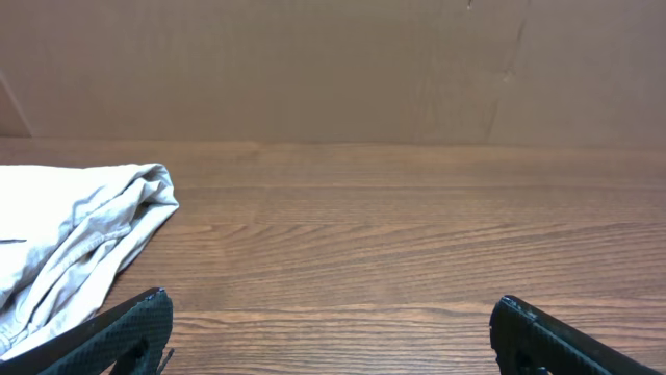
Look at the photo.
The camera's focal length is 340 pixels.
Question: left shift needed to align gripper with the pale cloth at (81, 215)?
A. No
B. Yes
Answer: B

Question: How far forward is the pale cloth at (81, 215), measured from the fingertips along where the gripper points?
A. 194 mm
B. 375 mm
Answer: A

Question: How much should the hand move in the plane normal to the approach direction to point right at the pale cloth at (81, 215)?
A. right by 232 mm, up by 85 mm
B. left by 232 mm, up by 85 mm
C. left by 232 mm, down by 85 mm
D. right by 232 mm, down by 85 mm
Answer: C

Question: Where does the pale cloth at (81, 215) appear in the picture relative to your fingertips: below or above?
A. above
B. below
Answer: A

